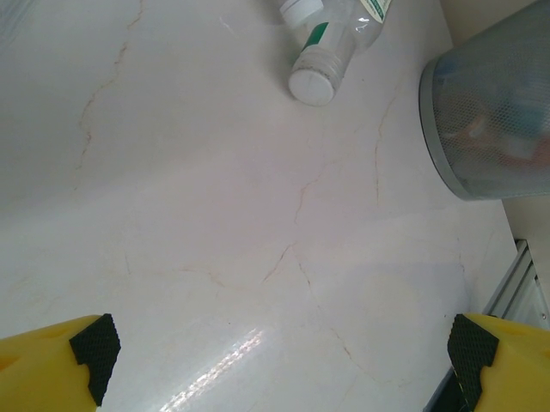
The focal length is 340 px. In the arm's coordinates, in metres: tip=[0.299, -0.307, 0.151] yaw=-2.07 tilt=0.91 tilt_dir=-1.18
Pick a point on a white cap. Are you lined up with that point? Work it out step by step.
White cap: at (293, 16)
Spot straight below the gripper: (140, 305)
Offset right in the image: about 0.091 m
Offset up in the image: about 0.215 m
Image right, in the arm's axes = (cos(yaw), sin(yaw)) = (cos(-2.07), sin(-2.07)) = (-0.479, -0.878)
Image up, in the arm's axes = (-sin(yaw), cos(yaw)) = (0.878, -0.479)
Move = offset right * image right + offset up * image up = 0.091 * (-0.479, -0.878) + 0.215 * (0.878, -0.479) = (0.145, -0.183) m
Goal = tip + move = (0.299, -0.307) + (0.145, -0.183) = (0.444, -0.490) m
Distance to move = sqrt(0.145^2 + (-0.183)^2) = 0.233 m
Lined up (within 0.02 m)? 0.233 >= 0.02, so no
